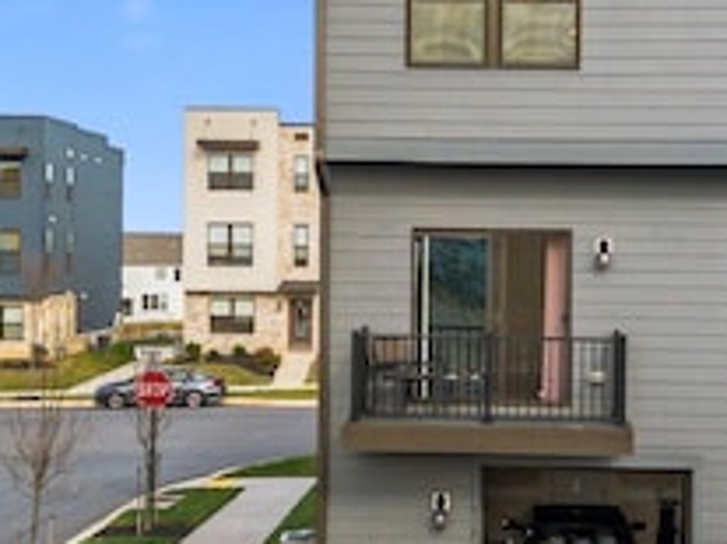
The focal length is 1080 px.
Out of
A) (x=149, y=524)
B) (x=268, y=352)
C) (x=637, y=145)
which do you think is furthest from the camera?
(x=268, y=352)

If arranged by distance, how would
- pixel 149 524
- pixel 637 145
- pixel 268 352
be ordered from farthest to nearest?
pixel 268 352 > pixel 149 524 > pixel 637 145

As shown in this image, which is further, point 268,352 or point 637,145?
point 268,352

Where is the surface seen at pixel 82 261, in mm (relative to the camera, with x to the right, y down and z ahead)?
(-12914, -505, 52799)

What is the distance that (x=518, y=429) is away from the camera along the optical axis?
10.7 meters

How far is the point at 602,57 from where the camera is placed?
1109cm

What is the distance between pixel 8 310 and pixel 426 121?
39.2m

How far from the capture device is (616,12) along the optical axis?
11.1 m

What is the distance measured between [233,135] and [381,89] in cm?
3581

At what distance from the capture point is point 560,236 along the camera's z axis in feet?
37.4

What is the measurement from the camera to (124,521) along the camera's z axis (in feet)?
66.9

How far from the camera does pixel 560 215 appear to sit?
11365 mm

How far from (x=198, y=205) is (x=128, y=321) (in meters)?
26.4

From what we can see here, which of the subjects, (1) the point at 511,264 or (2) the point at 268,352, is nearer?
(1) the point at 511,264

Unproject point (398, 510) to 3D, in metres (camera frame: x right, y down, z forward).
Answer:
(0.41, 2.53, 11.52)

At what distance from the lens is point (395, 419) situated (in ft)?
36.9

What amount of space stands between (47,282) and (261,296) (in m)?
8.67

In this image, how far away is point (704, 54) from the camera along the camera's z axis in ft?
35.7

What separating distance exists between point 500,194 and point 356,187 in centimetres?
154

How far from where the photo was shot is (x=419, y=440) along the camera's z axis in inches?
428

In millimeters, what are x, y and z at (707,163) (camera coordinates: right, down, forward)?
(3569, -1126, 10791)

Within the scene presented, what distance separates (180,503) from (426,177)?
12373 millimetres
